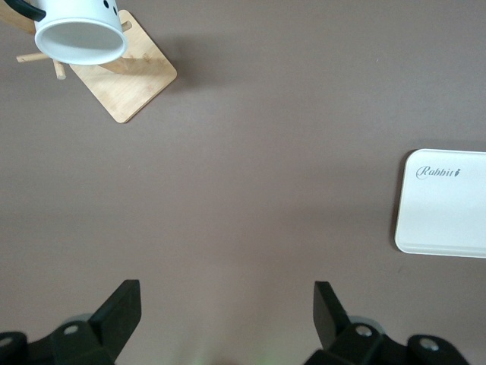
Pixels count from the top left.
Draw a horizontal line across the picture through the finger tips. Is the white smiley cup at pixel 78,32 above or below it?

In the picture, the white smiley cup at pixel 78,32 is above the finger tips.

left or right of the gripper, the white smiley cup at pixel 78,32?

Left for the white smiley cup at pixel 78,32.

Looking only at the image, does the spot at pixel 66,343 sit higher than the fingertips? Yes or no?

No.

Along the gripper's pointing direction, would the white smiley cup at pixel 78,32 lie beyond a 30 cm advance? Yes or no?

No.

